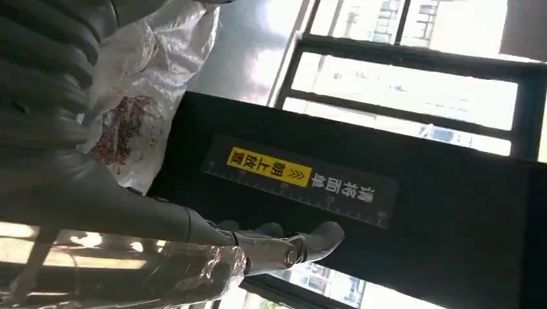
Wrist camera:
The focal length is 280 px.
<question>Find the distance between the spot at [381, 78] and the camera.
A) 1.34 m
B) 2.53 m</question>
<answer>B</answer>
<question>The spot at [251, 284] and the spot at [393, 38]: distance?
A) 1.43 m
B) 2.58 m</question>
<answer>B</answer>
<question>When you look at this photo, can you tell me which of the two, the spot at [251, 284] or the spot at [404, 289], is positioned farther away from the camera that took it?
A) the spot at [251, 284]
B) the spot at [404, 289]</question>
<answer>A</answer>
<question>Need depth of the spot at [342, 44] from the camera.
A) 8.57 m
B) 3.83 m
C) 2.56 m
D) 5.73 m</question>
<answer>C</answer>
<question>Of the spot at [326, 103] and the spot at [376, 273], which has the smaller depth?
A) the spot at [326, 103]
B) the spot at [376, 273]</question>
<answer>B</answer>
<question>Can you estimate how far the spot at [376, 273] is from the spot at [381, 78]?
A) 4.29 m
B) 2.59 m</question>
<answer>B</answer>
